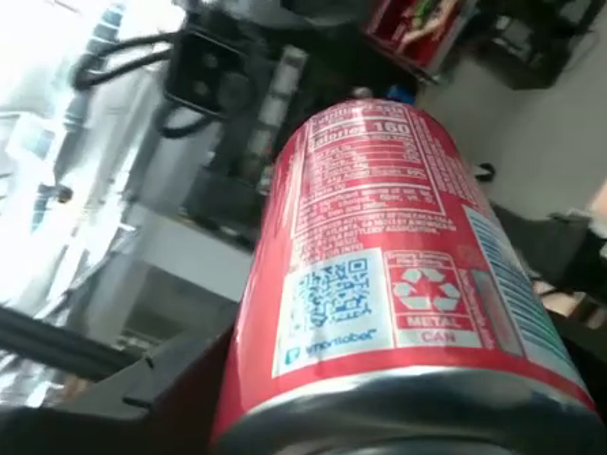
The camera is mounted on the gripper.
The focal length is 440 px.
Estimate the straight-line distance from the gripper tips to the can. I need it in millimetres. Approximately 49 mm.
